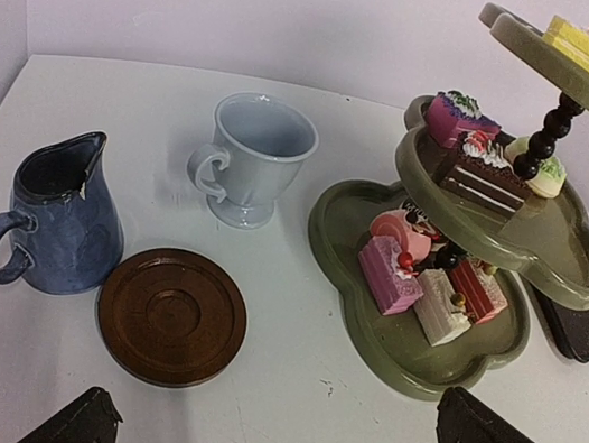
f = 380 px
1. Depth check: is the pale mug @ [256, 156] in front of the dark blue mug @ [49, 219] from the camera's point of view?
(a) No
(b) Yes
a
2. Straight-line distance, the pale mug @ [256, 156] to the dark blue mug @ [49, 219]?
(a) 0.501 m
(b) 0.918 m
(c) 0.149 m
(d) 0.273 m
c
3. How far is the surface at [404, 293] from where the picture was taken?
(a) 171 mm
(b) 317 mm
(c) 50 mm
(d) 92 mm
b
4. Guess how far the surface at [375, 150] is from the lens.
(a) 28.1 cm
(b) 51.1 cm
b
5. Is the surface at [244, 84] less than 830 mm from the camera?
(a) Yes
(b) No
a
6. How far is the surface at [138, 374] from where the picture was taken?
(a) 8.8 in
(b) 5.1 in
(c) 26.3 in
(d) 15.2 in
a
